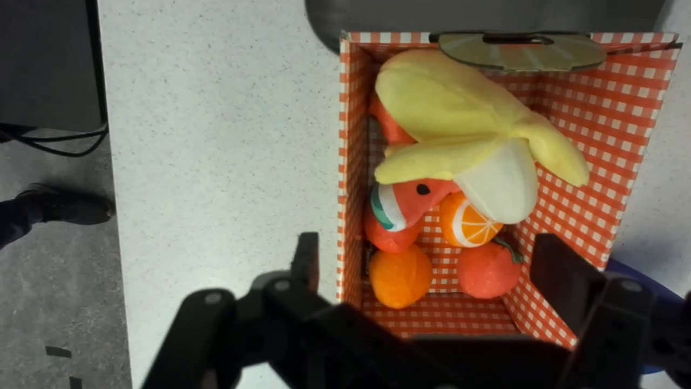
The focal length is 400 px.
For a two-finger grasp, how wide is the red fruit located at (488, 265) (centimeters)?
5.1

Depth estimate for the red fruit located at (488, 265), please. Use centimeters.
32.1

